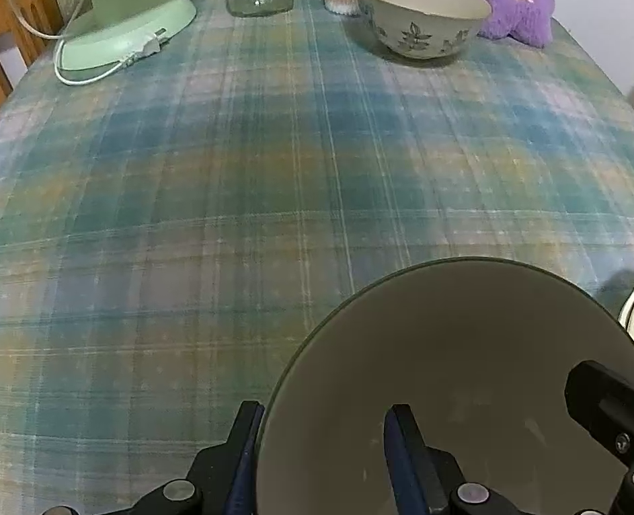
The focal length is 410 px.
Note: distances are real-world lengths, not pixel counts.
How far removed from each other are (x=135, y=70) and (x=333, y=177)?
0.238 meters

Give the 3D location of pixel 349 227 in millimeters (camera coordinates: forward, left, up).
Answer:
(240, -19, 17)

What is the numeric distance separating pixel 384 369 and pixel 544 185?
0.229 m

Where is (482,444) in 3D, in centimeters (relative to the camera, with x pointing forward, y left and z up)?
(12.8, -5.9, -6.5)

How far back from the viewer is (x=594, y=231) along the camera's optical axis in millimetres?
250

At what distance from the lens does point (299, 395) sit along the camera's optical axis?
10.3 cm

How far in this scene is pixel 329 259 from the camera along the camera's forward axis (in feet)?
0.748

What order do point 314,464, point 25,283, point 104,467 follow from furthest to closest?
point 25,283, point 104,467, point 314,464

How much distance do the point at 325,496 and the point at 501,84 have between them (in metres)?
0.377

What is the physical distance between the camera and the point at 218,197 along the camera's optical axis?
0.251m

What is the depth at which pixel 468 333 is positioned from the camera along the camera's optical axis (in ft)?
0.404

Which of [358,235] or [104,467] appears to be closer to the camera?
[104,467]

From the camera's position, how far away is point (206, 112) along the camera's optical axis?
299 mm

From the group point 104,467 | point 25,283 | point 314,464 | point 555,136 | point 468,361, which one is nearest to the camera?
point 314,464

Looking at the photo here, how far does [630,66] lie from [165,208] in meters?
0.819

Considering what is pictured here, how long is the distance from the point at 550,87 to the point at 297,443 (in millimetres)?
422

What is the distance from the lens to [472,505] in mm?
64

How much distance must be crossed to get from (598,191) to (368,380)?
277 millimetres

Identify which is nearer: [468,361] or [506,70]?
[468,361]

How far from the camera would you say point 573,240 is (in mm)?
244

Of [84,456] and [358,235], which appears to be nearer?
[84,456]

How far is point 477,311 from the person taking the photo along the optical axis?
122 mm

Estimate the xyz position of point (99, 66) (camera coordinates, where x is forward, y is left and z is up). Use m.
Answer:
(0.351, 0.222, 0.202)
